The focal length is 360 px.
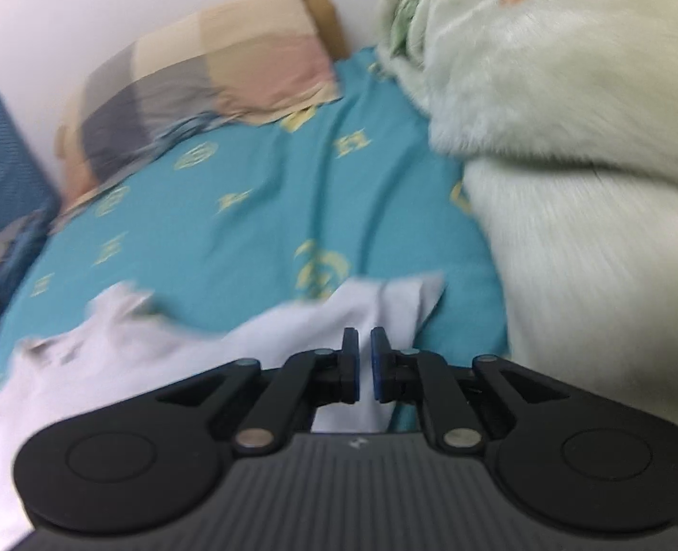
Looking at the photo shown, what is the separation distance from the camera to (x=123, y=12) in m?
0.62

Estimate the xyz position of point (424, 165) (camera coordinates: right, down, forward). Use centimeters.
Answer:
(8.3, -10.8, 33.0)

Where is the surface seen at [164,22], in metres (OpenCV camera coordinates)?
(-0.477, -0.651, 0.673)

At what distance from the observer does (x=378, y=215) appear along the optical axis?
309 millimetres

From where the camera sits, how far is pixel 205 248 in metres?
0.36

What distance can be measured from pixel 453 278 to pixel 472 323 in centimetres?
4.0

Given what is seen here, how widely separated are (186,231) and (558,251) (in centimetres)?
39.1

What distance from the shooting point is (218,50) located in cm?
60.6

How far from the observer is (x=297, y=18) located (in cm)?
62.3

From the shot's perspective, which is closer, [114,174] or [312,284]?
[312,284]

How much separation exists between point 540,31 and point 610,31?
34 millimetres

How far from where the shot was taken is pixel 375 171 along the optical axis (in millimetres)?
353

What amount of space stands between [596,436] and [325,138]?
44.1 cm

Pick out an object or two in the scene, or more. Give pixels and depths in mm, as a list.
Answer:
- fluffy green blanket (593, 147): 84 mm

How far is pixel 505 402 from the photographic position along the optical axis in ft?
0.22

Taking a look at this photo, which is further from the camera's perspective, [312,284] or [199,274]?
[199,274]

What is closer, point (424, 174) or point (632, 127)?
point (632, 127)

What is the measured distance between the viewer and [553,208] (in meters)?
0.10
